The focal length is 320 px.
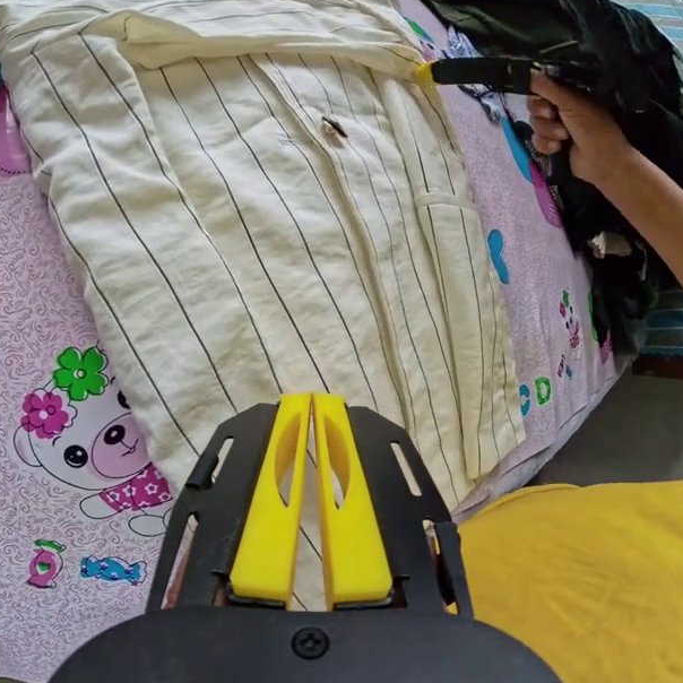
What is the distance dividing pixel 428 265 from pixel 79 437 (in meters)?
0.29

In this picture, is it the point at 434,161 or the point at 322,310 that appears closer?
the point at 322,310

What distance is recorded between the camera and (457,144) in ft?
0.91

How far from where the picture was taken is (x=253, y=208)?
0.607 ft

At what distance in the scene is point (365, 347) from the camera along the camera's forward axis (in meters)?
0.22

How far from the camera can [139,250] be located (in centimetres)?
13.6

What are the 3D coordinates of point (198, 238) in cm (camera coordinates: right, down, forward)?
(-7.2, -5.6, 15.3)

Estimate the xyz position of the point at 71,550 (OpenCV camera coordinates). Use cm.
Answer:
(-16.7, 12.2, 12.0)

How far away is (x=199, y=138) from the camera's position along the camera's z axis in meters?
0.18

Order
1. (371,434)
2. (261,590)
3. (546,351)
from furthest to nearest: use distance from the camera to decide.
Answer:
(546,351)
(371,434)
(261,590)

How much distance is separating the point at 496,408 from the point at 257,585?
0.30m

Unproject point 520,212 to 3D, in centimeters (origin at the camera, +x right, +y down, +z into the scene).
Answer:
(26.3, -19.7, 41.8)

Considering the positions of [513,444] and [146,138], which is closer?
[146,138]

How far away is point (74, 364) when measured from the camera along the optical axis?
5.48 inches

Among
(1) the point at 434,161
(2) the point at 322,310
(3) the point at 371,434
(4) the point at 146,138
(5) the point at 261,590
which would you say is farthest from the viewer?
(1) the point at 434,161

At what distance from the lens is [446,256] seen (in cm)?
27.0

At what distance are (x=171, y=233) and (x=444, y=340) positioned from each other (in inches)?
8.93

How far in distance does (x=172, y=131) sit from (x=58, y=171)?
0.08 m

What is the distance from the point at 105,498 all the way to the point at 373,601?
17.7cm

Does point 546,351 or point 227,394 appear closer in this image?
point 227,394

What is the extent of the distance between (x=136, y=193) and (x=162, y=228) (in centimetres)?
2.4

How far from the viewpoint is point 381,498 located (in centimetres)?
7.6

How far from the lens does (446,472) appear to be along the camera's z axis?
27.1cm
